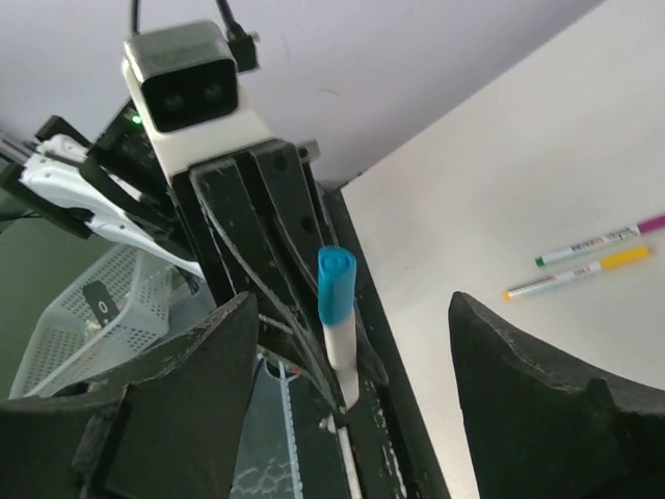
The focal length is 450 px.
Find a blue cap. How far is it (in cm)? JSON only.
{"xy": [335, 259], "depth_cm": 14.3}
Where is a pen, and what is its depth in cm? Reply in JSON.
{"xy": [638, 254], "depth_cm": 42.2}
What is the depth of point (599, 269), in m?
0.437
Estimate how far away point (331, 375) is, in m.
0.187
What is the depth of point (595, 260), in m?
0.445
